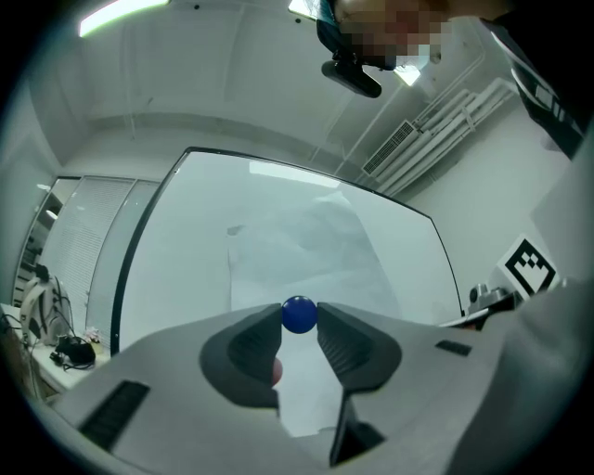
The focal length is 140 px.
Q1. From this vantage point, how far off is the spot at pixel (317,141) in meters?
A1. 1.763

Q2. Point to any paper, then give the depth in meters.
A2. (307,255), 0.263 meters

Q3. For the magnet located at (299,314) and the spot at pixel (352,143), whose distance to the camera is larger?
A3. spot at pixel (352,143)

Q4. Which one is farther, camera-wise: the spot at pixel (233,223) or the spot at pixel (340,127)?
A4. spot at pixel (340,127)

